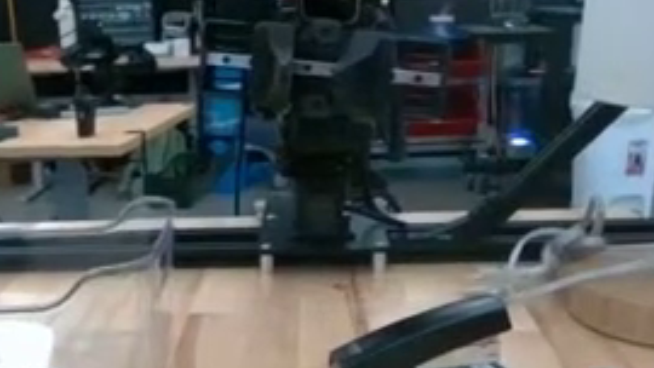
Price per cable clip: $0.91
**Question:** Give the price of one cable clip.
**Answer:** $0.91

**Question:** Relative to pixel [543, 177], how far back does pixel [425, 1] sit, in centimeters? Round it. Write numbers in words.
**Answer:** four hundred eighteen centimetres

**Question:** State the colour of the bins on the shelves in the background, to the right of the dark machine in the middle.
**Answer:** The bins there are red.

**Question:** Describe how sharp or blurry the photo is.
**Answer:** The photo is blurry, with little fine detail visible.

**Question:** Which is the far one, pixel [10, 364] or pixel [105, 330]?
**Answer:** pixel [105, 330]

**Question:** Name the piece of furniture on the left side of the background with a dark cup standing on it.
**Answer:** A wooden-topped table

